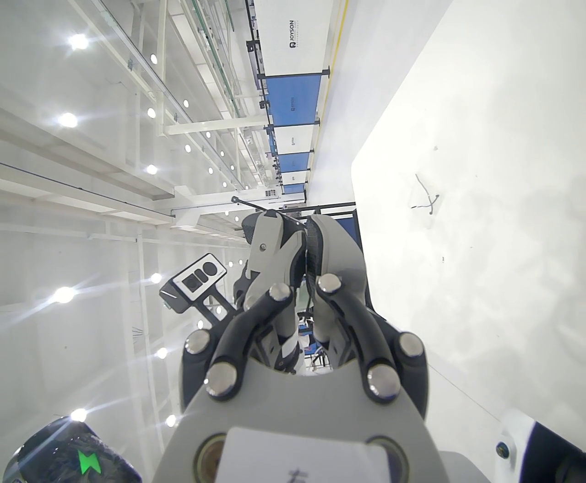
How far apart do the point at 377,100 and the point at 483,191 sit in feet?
6.981

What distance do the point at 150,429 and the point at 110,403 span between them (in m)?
1.071

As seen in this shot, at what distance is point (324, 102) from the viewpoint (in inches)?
156.18

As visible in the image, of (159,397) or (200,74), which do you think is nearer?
(159,397)

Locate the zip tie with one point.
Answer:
(250,204)

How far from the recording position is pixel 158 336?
4.059 metres

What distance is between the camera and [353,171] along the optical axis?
2.850ft

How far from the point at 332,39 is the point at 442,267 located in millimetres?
3807

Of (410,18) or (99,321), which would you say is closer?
(410,18)

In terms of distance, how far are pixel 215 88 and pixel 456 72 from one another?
652.1 centimetres

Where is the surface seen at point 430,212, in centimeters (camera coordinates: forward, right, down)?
(43.1, 26.2, -3.9)

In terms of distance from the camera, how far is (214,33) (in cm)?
430.3

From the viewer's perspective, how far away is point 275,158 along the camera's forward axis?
5.814 meters

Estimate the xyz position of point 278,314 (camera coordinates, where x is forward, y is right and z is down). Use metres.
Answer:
(0.083, -0.007, 0.031)

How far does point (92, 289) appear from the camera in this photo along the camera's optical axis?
307.2 cm

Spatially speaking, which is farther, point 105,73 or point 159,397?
point 159,397

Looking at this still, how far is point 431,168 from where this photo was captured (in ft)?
1.356

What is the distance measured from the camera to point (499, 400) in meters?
0.301
